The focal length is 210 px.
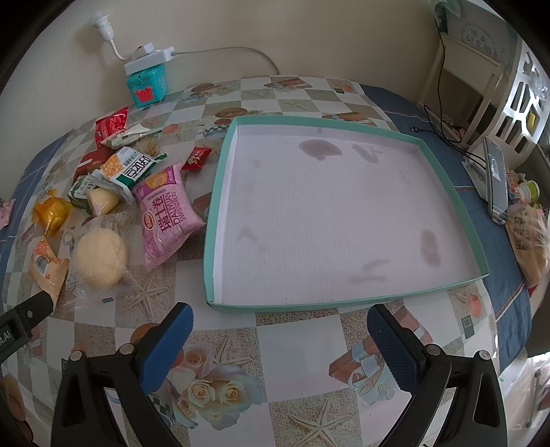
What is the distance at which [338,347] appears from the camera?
5.73 inches

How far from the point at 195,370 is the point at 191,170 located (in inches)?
8.34

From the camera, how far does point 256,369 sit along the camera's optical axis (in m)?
0.136

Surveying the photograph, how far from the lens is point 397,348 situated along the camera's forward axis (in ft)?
0.230

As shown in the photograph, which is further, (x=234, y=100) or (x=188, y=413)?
(x=234, y=100)

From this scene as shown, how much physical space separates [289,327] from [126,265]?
16.0 centimetres

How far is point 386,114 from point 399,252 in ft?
1.101

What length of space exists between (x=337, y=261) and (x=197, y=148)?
21.0 centimetres

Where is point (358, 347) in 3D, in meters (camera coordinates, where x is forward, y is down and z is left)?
(0.145, 0.083, -0.063)

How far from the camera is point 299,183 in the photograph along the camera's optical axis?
0.721 ft

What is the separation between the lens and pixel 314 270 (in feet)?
0.574

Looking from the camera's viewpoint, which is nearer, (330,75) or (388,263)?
(388,263)

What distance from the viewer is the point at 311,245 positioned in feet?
0.610

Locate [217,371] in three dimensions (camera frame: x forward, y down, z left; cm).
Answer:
(13.2, 9.7, 4.6)

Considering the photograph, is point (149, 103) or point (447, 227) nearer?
point (447, 227)

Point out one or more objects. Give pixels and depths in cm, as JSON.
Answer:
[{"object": "small red candy", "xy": [196, 157], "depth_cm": 21.8}]

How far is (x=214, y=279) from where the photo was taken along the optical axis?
0.160m

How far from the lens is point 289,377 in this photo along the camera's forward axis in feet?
0.436
